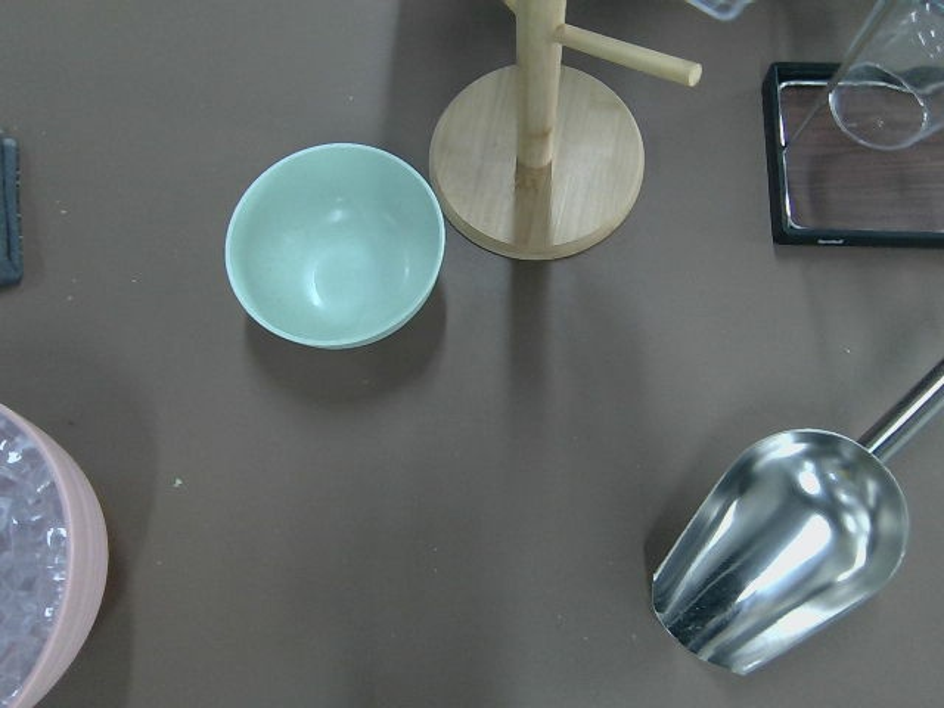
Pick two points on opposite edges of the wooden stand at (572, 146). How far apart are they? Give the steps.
True size ≈ 14.3 cm
Edges: (465, 90), (641, 183)
Apparent size = √((641 − 465)² + (183 − 90)²) = 199 px
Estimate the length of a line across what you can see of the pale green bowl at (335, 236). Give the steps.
True size ≈ 13.3 cm
Edges: (226, 245), (443, 245)
Apparent size = 443 − 226 = 217 px
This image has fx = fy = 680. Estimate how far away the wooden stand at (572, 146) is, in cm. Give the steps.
Distance = focal length × true size / apparent size = 680 × 14.3 / 199 = 48.9 cm
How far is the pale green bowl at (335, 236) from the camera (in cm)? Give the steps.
Distance = focal length × true size / apparent size = 680 × 13.3 / 217 = 41.7 cm
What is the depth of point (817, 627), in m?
0.374
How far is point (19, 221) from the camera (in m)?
0.492
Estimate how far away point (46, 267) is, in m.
0.482
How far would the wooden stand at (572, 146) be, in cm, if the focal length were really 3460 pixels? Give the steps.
Distance = focal length × true size / apparent size = 3460 × 14.3 / 199 = 248.6 cm
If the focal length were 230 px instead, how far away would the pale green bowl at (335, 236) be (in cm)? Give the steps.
Distance = focal length × true size / apparent size = 230 × 13.3 / 217 = 14.1 cm
